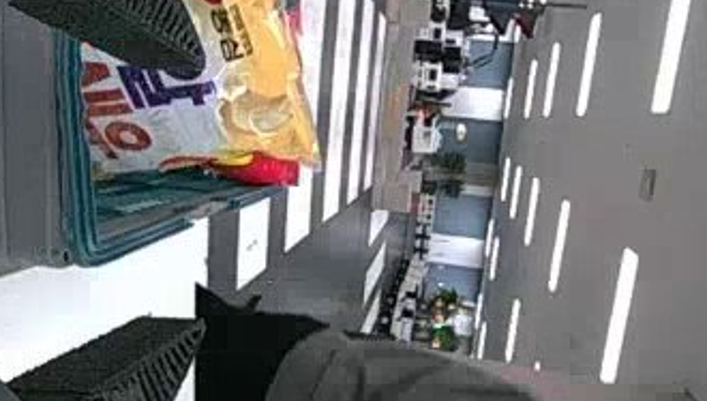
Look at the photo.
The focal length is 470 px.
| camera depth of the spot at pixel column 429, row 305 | 10.81m. |
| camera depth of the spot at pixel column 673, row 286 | 3.10m. |
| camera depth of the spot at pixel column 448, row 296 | 10.88m. |
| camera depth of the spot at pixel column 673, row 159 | 3.31m. |
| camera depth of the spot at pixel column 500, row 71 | 13.03m. |
